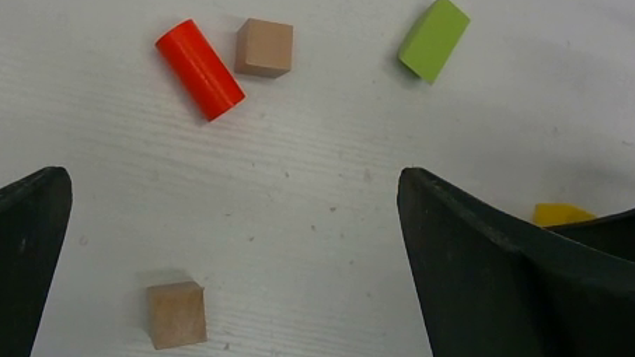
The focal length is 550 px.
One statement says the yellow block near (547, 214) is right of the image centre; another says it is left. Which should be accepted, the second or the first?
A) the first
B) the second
A
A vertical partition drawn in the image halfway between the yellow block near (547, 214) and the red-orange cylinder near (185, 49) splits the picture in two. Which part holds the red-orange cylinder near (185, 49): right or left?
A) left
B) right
A
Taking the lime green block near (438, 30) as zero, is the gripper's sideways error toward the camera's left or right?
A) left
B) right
A
